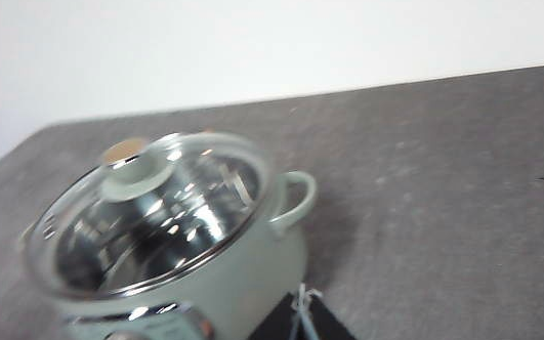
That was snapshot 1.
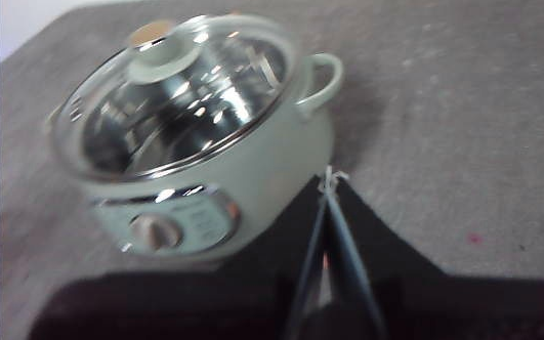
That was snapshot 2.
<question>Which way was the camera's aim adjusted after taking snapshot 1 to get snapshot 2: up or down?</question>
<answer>down</answer>
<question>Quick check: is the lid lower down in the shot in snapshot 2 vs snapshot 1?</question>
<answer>no</answer>
